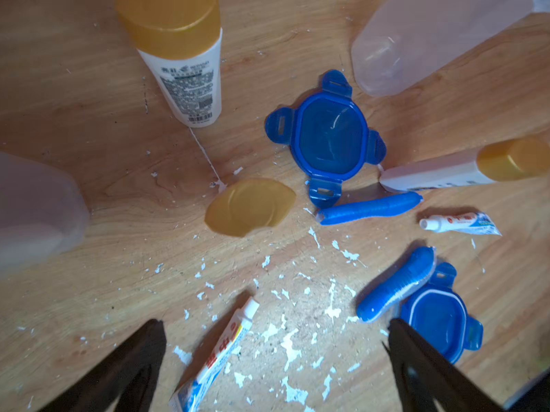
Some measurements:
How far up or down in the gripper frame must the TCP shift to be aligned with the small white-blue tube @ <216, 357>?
The up/down move of the end effector in its own frame that lines it up with the small white-blue tube @ <216, 357> is 4.0 inches down.
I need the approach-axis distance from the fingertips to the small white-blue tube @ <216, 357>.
The gripper's remaining advance to be level with the small white-blue tube @ <216, 357> is 1.9 inches.
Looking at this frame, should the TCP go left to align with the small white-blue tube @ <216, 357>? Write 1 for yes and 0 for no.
1
